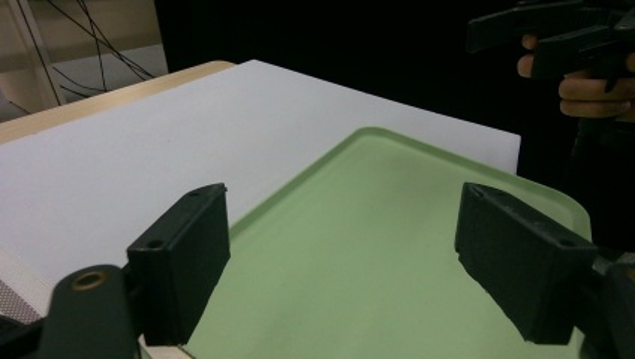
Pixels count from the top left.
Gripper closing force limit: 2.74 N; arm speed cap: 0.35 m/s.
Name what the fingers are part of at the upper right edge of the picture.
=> A person's hand
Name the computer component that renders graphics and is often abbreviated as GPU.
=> Graphics processing unit
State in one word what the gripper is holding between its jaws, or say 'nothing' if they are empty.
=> Nothing
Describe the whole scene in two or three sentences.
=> An empty green tray with a raised rim sits over a white surface on a table with a light wood edge. Dark gripper jaws frame the view on the left and right, and the background is mostly black. Fingers holding a dark device are visible at the upper right, and some thin dark cables hang at the upper left.
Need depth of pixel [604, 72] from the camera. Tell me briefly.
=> Looking through the camera, pixel [604, 72] is about 249 mm away.
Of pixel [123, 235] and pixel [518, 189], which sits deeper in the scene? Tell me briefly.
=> When pixel [123, 235] and pixel [518, 189] are compared by camera distance, the farther is pixel [518, 189].
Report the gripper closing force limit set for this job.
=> The gripper closing force limit is 2.74 N.
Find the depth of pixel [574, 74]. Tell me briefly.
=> The distance from the camera to pixel [574, 74] is 262 mm.
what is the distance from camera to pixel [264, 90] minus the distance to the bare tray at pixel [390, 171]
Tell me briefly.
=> Depth-wise, pixel [264, 90] exceeds the bare tray at pixel [390, 171] by 162 mm.
